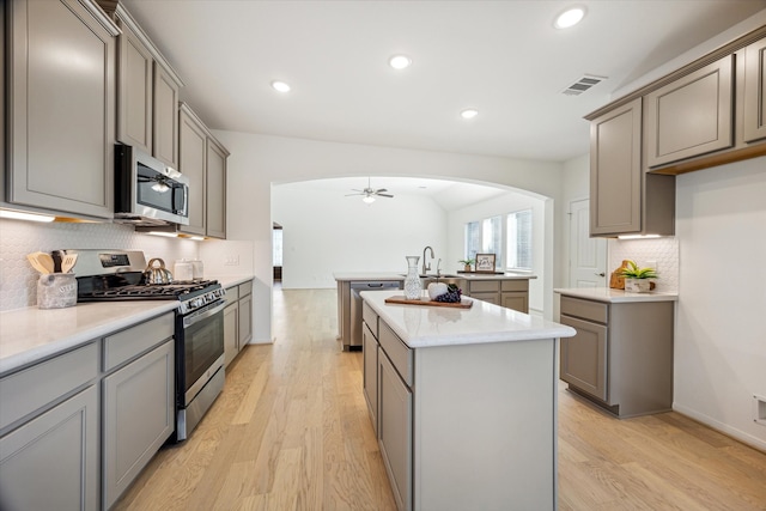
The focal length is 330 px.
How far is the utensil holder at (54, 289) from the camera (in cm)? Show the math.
Edges: (36, 291), (77, 291)
True size across the view ≈ 20.7 cm
Size in the image = 77 - 36 = 41 px
Distance = focal length × true size / size in the image = 330 × 20.7 / 41 = 166.6 cm
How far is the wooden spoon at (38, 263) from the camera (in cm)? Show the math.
Edges: (27, 260), (53, 260)
True size across the view ≈ 12.7 cm
Size in the image = 53 - 27 = 26 px
Distance = focal length × true size / size in the image = 330 × 12.7 / 26 = 161.2 cm
